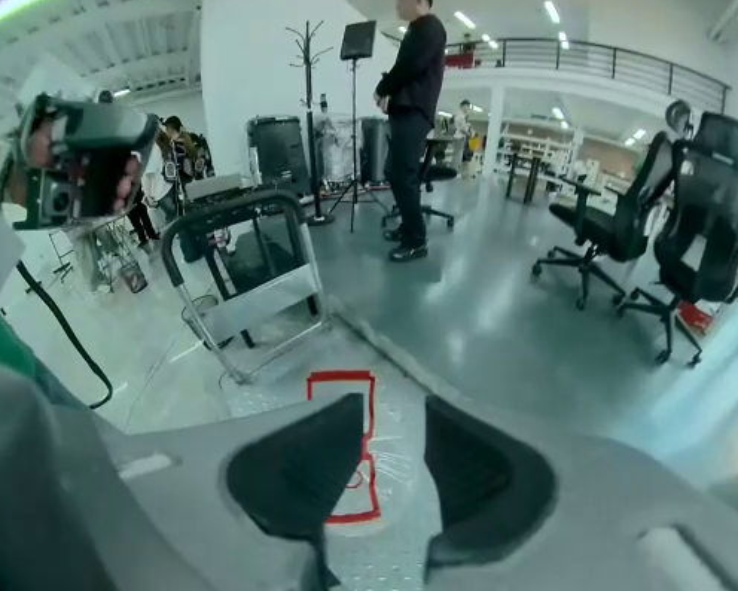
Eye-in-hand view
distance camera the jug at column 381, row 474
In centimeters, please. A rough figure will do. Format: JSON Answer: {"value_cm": 61}
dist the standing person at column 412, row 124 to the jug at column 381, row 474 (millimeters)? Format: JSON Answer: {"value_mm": 1612}
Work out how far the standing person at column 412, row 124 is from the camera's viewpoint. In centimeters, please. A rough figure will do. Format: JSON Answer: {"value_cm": 106}
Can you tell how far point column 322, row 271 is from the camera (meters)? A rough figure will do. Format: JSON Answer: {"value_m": 1.41}
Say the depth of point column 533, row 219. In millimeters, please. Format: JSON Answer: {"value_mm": 2193}
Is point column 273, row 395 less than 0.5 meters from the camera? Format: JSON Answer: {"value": false}
